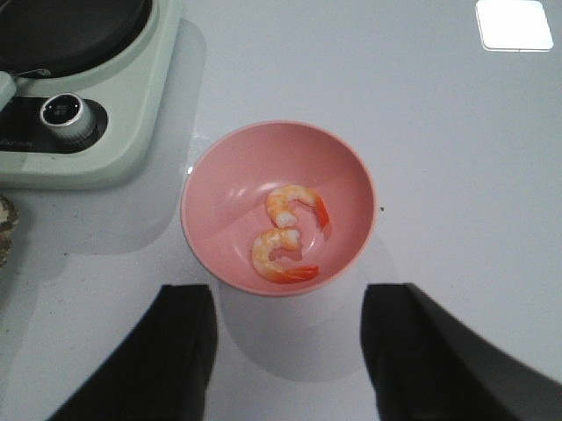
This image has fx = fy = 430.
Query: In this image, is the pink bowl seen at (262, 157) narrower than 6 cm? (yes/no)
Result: No.
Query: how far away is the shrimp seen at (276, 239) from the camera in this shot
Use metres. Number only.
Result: 0.330
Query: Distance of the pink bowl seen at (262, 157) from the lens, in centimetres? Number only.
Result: 34.0
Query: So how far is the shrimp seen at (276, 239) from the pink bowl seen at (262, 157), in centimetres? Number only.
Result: 6.5
